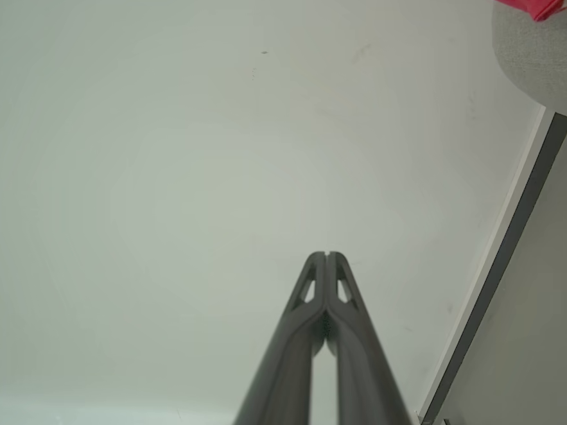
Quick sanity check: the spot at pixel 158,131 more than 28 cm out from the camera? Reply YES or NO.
YES.

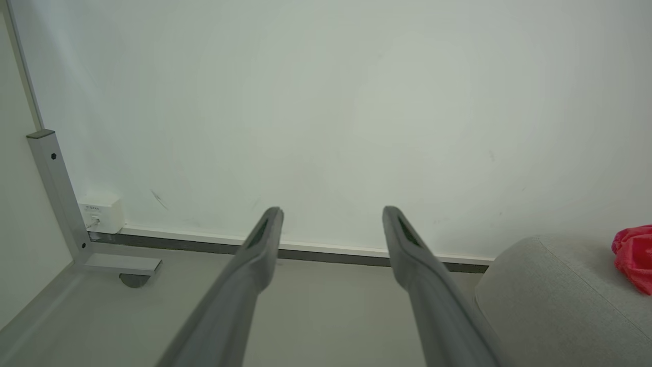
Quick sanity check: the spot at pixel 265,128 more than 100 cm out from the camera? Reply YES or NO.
NO.

